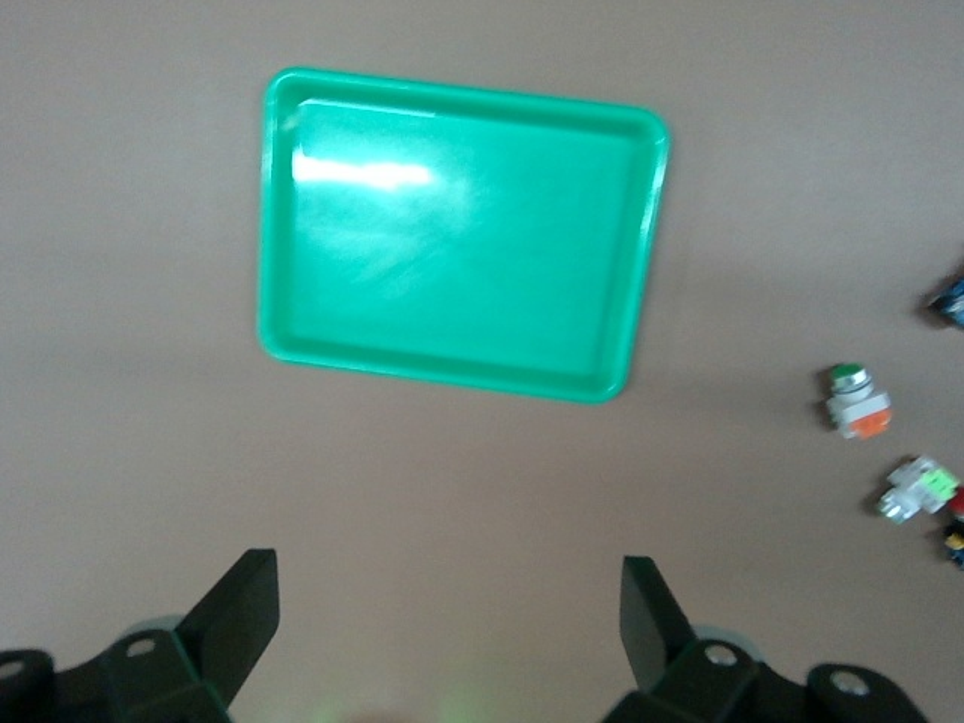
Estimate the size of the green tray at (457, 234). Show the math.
True size ≈ 33.6 cm
Opposite edges: (262, 213), (647, 259)
Apparent size = √((647 - 262)² + (259 - 213)²) = 388 px
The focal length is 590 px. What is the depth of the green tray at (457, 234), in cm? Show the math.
Distance = focal length × true size / apparent size = 590 × 33.6 / 388 = 51.1 cm
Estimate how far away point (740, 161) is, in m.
0.494
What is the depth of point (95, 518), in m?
0.619
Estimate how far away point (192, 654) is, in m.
0.111
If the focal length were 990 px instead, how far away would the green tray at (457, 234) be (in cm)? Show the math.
Distance = focal length × true size / apparent size = 990 × 33.6 / 388 = 85.7 cm
